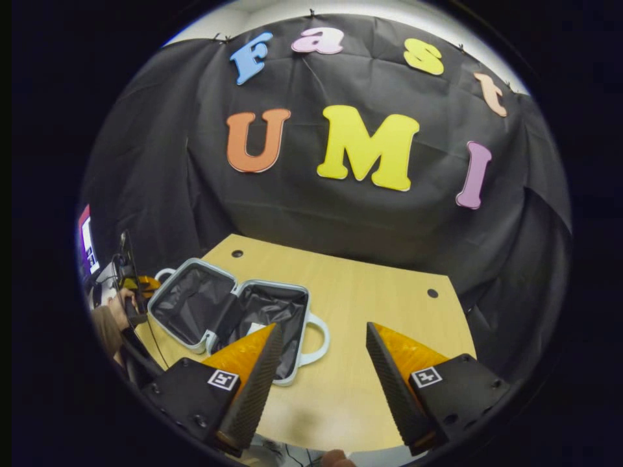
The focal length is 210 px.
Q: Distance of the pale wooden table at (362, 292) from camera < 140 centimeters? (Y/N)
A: Y
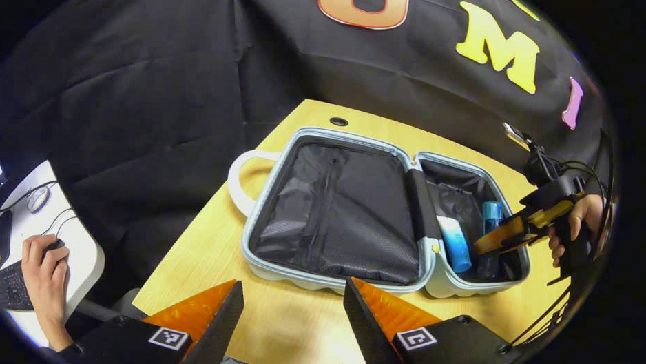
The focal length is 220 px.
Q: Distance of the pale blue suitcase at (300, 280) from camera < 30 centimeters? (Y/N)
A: Y
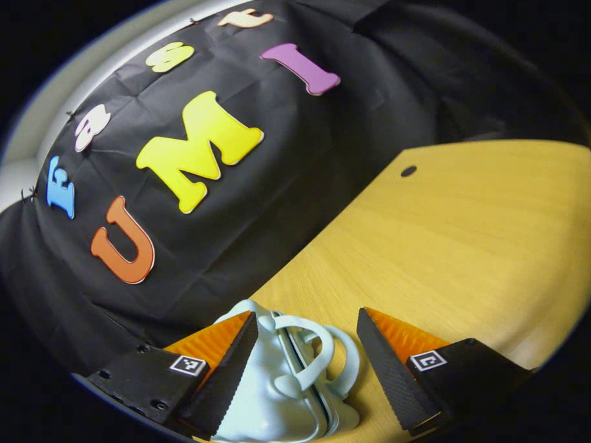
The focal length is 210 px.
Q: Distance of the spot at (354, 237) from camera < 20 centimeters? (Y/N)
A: N
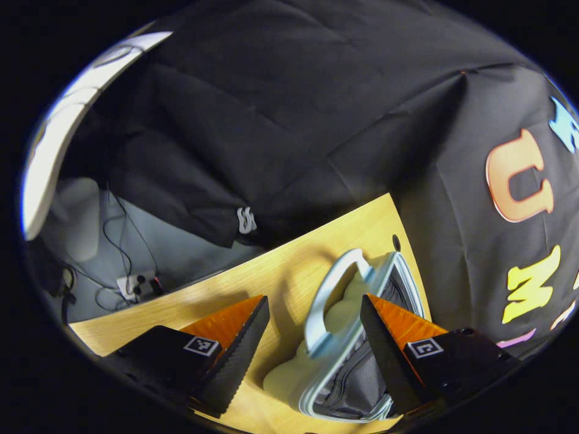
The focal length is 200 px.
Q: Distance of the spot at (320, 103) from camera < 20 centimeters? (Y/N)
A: N
